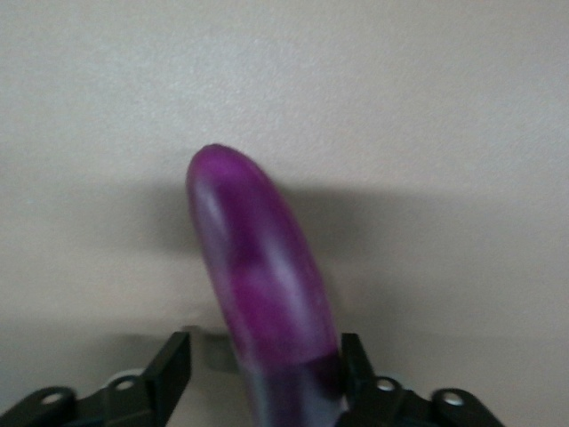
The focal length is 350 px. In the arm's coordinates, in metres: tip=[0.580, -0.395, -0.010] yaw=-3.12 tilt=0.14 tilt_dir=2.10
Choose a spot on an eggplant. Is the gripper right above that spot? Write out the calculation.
Eggplant: pixel (263, 294)
Spot straight below the gripper: (265, 347)
Error right in the picture ≈ 0.000 m
Error up in the picture ≈ 0.043 m
Picture right, in the arm's axes = (cos(yaw), sin(yaw)) = (cos(-3.12), sin(-3.12)) = (-1.000, -0.022)
Picture up, in the arm's axes = (-sin(yaw), cos(yaw)) = (0.022, -1.000)
Move = error right · picture right + error up · picture up = 0.000 · (-1.000, -0.022) + 0.043 · (0.022, -1.000) = (0.001, -0.043) m
Goal = tip + move = (0.580, -0.395) + (0.001, -0.043) = (0.581, -0.438) m
Distance to move = √(0.001² + (-0.043)²) = 0.043 m
Lined up (within 0.02 m)? 0.043 ≥ 0.02, so no
